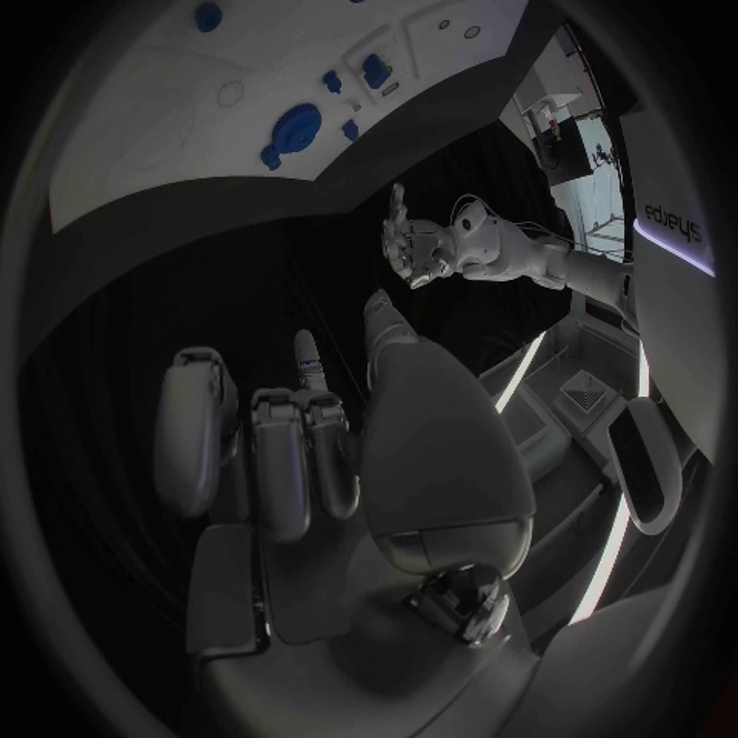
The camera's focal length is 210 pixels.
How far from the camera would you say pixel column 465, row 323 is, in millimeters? 1085 mm
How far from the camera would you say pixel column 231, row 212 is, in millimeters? 252 mm
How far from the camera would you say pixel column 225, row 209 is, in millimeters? 232 mm
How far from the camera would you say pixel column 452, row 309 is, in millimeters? 1035 mm
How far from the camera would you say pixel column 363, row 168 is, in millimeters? 415 mm
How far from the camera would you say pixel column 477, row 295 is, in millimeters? 1036 mm
